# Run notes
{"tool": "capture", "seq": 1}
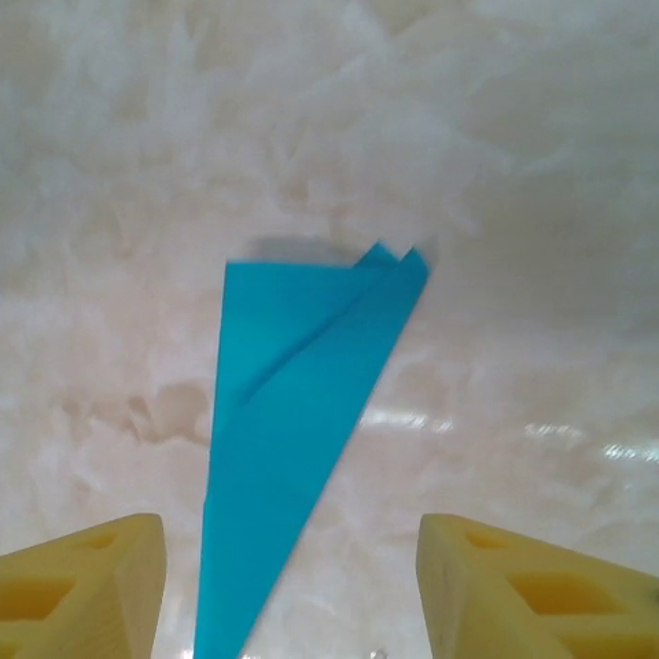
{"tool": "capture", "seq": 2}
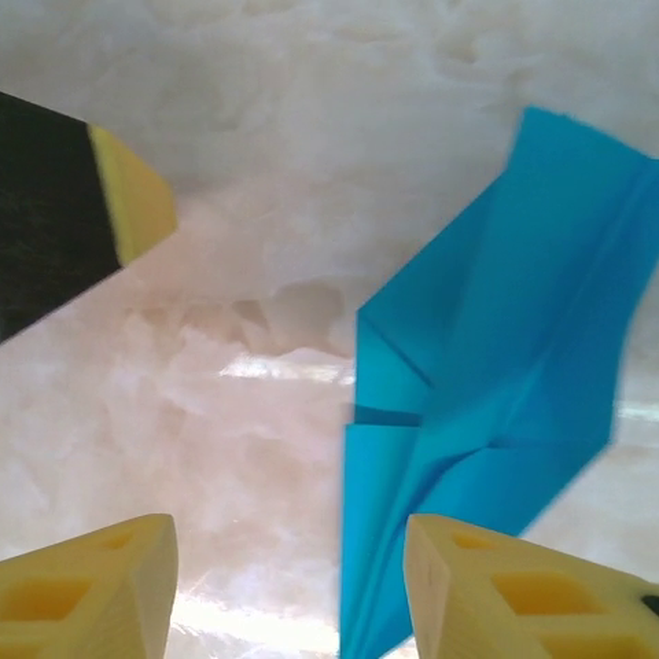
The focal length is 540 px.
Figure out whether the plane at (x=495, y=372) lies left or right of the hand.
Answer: right
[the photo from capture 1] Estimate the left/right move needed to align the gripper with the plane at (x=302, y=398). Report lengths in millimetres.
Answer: right 5 mm
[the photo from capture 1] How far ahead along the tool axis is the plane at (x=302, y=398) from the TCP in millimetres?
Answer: roughly 115 mm
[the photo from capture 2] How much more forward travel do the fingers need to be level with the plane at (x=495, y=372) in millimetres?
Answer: roughly 86 mm
